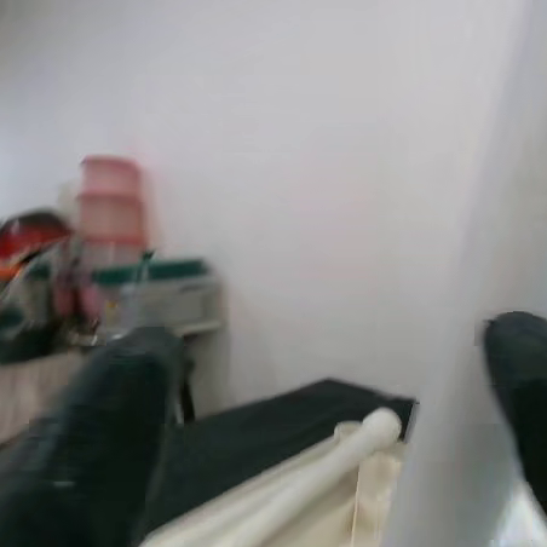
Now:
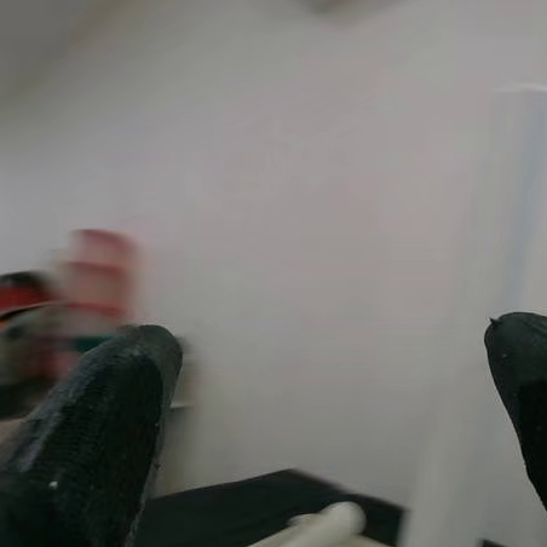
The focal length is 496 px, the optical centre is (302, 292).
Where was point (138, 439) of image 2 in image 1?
on the gripper
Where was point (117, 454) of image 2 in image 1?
on the gripper
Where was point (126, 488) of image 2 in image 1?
on the gripper
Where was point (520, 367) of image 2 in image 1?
on the gripper
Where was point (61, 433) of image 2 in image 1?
on the gripper
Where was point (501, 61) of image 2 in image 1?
out of view
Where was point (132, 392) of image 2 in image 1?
on the gripper
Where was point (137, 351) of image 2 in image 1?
on the gripper
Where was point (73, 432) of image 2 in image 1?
on the gripper
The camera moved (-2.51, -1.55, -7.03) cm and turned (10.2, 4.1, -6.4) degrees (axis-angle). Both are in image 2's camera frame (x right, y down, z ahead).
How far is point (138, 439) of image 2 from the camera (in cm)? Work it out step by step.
Match in image 1: it moves with the camera, so can't triangulate
Depth: about 7.4 cm
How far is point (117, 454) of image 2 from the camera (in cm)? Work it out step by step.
Match in image 1: it moves with the camera, so can't triangulate
Depth: about 6.8 cm
